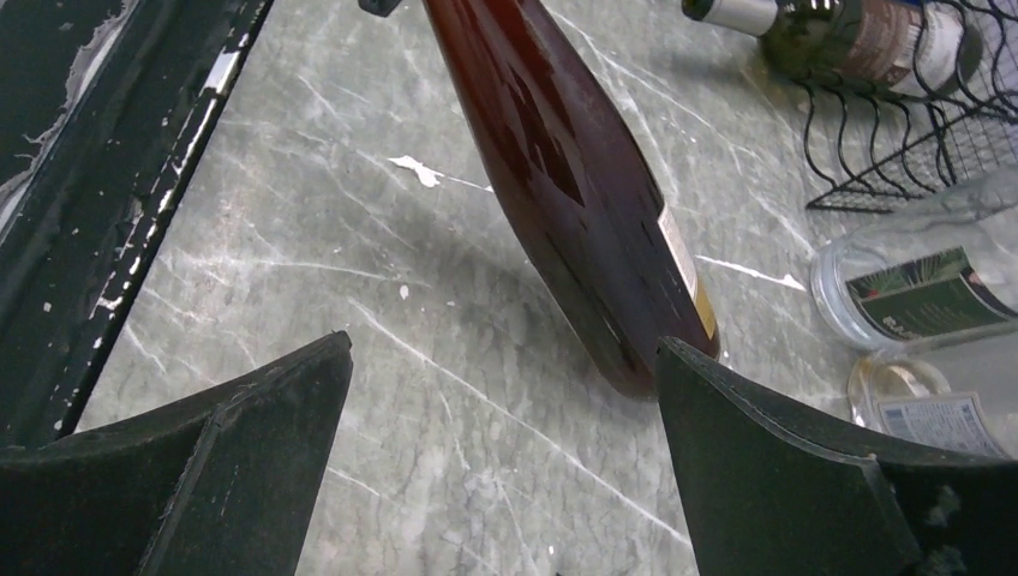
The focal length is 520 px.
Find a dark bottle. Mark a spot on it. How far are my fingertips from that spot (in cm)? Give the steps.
Where the fingertips would meet: at (498, 351), depth ≈ 14.9 cm
Dark bottle: at (581, 201), depth ≈ 23.0 cm
Ahead = object depth - fingertip depth = 23.0 - 14.9 = 8.1 cm
Right of the fingertips ≈ 3.4 cm
Down from the fingertips ≈ -5.6 cm
Total distance = sqrt(ahead^2 + right^2 + down^2) = sqrt(8.1^2 + 3.4^2 + (-5.6)^2) = 10.4 cm
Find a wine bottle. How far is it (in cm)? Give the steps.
Pixel: (914, 279)
Edge pixels: (909, 204), (934, 335)
Size in the image = sqrt((934 - 909)^2 + (335 - 204)^2) = 133 px
Real size ≈ 9.0 cm
Distance = focal length * real size / size in the image = 520 * 9.0 / 133 = 35.2 cm
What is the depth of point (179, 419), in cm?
8.6
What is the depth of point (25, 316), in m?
0.254
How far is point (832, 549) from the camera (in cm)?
6.5
